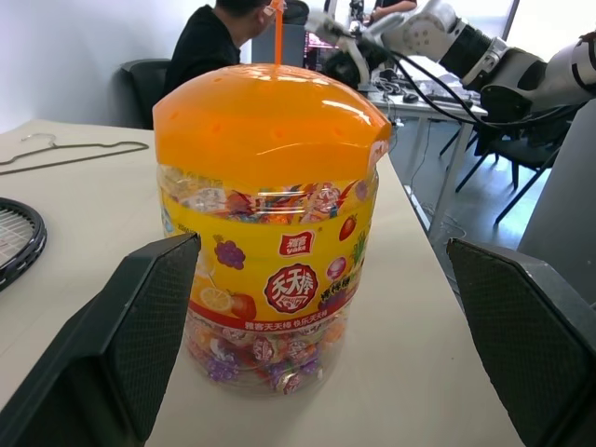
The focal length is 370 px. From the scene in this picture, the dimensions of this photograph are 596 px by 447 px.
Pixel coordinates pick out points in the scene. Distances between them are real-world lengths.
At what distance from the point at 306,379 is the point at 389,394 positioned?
5.4 centimetres

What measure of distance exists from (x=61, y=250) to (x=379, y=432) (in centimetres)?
31.6

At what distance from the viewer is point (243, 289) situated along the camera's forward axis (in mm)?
162

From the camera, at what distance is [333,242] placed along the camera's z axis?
0.523 ft

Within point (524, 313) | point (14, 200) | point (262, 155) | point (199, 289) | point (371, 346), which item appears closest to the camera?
point (524, 313)

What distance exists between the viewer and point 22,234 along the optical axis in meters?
0.349

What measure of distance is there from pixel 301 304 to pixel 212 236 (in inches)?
2.06

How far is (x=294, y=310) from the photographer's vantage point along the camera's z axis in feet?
0.562

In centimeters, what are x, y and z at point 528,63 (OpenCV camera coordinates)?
(25.3, -17.6, 39.8)

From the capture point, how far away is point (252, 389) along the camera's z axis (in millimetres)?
212

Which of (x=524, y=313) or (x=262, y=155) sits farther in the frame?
(x=262, y=155)

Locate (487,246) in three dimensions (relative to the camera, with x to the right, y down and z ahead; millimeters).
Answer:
(47, 5, 90)

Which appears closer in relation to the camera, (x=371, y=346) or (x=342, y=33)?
(x=371, y=346)

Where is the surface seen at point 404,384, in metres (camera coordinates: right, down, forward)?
(0.069, 0.103, 0.234)

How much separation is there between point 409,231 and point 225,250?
0.946 ft

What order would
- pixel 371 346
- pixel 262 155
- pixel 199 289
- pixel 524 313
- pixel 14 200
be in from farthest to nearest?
pixel 14 200
pixel 371 346
pixel 199 289
pixel 262 155
pixel 524 313

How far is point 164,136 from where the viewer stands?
0.152 meters

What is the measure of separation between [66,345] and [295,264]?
0.106m

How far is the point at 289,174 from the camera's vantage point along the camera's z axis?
13.8cm

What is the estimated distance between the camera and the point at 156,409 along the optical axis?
0.234 ft

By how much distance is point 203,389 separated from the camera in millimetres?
224

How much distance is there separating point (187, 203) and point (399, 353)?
0.184 m

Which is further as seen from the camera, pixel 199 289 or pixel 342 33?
pixel 342 33
